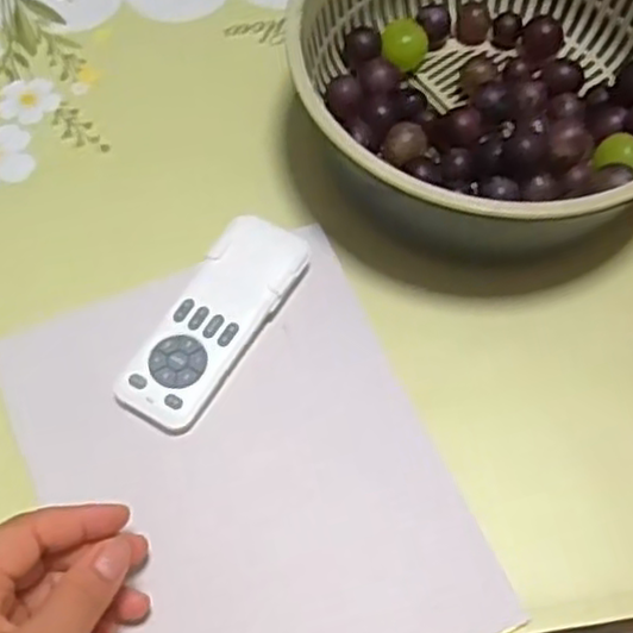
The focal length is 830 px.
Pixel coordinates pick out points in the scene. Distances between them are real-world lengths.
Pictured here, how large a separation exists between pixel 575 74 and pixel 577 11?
5.1 cm

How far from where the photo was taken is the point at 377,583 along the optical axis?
382 millimetres

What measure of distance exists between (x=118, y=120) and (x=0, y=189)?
0.271ft

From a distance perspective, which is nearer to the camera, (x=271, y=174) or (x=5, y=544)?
(x=5, y=544)

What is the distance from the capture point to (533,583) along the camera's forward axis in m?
0.415

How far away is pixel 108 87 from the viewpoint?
54.2 centimetres

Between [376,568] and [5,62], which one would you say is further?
[5,62]

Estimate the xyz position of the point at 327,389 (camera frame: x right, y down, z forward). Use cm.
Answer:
(0.6, 3.9, 42.7)

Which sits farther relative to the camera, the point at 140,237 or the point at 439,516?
the point at 140,237

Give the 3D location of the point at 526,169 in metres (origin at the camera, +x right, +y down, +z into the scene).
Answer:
(0.115, -0.078, 0.464)

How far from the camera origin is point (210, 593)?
0.379m

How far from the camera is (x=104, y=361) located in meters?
0.427

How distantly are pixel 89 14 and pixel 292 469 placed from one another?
0.345 meters

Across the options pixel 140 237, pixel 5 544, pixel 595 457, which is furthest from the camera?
pixel 140 237

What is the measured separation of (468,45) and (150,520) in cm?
35.6

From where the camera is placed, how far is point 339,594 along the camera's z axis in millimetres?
381

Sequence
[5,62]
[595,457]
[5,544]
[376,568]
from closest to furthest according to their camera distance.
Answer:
[5,544], [376,568], [595,457], [5,62]

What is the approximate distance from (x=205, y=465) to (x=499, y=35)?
0.333 metres

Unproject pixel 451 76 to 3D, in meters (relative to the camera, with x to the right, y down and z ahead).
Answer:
(0.084, -0.145, 0.532)

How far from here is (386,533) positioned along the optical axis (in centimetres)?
39.1

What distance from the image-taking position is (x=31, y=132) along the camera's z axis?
526 millimetres

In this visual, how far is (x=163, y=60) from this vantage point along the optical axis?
55.3 cm

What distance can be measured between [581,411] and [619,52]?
0.228 m
